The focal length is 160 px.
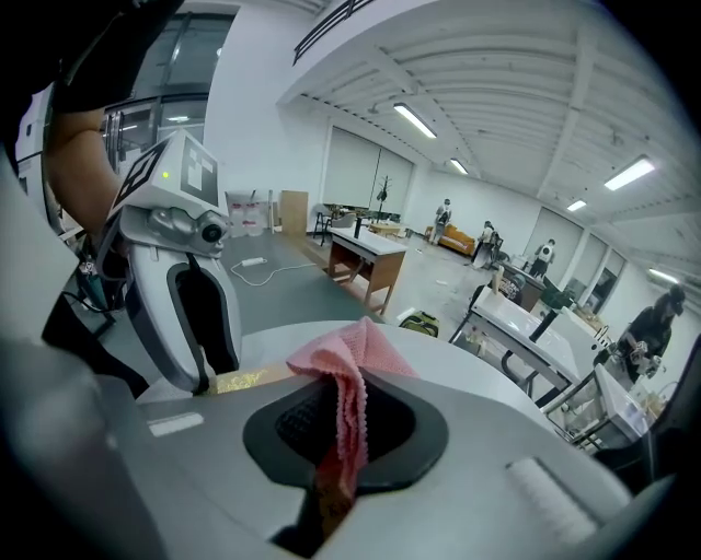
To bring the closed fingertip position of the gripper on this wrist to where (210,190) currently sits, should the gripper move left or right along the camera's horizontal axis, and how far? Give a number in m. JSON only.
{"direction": "left", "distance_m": 0.128}

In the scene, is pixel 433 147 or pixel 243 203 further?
pixel 433 147

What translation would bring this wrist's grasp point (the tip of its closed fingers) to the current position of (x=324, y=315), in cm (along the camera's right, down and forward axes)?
(-19.9, 19.9, 118.4)

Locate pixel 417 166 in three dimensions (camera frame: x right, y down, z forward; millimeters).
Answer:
(2397, -4195, 4939)

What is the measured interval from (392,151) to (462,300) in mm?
4624

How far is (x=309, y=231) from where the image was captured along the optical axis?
12.882 ft

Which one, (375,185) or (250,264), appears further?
(375,185)

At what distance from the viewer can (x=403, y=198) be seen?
18.513 feet

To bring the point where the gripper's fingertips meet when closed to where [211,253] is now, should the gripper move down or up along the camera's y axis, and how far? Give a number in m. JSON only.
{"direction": "up", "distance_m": 0.083}

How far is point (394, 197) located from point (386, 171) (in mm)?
1057

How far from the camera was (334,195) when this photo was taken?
3986 mm

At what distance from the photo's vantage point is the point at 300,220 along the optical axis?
3.52 meters

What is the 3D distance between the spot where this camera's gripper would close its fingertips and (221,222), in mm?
156

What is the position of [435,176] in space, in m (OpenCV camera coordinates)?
(3.204, -4.074, 5.211)

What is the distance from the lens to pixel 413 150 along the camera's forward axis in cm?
445.0

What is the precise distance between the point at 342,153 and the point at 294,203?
180.8 cm

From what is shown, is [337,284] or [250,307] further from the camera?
[337,284]

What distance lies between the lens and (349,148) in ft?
11.38

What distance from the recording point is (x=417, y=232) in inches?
246.48

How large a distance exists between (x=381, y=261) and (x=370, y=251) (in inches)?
5.02

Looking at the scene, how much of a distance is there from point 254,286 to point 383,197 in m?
4.46

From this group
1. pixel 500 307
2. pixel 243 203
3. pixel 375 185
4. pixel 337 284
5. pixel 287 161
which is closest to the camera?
pixel 500 307

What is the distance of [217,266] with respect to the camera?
140mm

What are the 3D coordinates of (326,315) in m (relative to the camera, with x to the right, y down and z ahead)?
(-0.189, 0.253, 1.294)

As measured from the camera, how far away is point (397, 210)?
227.04 inches

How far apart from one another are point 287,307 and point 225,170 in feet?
9.46

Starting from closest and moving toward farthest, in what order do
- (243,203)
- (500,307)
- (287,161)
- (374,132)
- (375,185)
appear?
(500,307)
(243,203)
(287,161)
(374,132)
(375,185)
